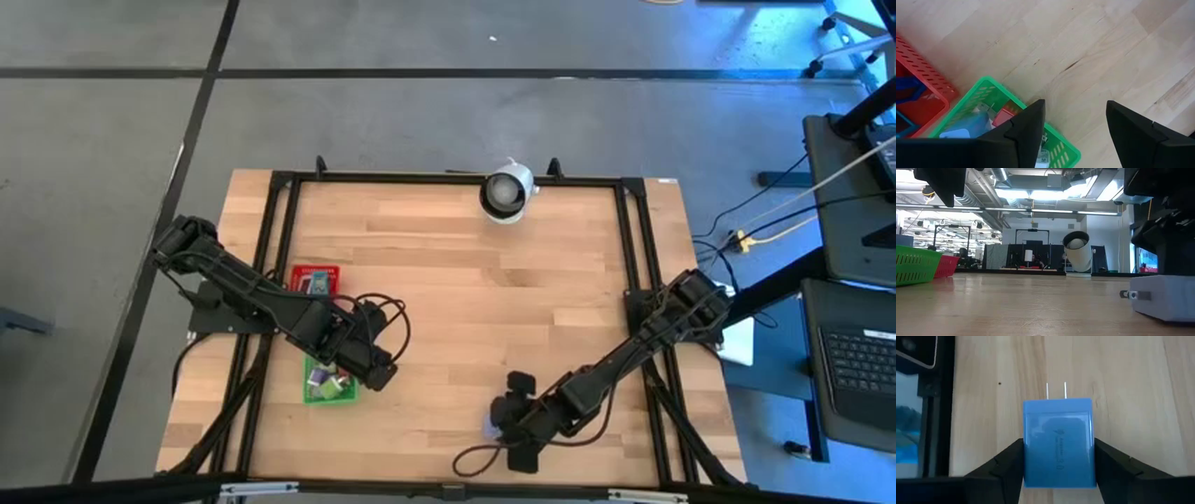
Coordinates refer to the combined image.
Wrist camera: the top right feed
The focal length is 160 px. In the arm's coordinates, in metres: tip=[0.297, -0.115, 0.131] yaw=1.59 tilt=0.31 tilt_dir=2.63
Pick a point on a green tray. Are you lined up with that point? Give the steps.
Green tray: pixel (987, 87)
Going straight down, the gripper lands at: (1052, 83)
Gap right in the image ≈ -0.084 m
Gap up in the image ≈ 0.001 m
Image right, in the arm's axes = (cos(yaw), sin(yaw)) = (cos(1.59), sin(1.59)) = (-0.019, 1.000)
Image up, in the arm's axes = (-sin(yaw), cos(yaw)) = (-1.000, -0.019)
Move = gap right · image right + gap up · image up = -0.084 · (-0.019, 1.000) + 0.001 · (-1.000, -0.019) = (0.001, -0.084) m
Target = tip + move = (0.297, -0.115) + (0.001, -0.084) = (0.298, -0.199) m
Distance to move = √(0.001² + (-0.084)²) = 0.084 m
Lined up (within 0.02 m)? 0.084 ≥ 0.02, so no
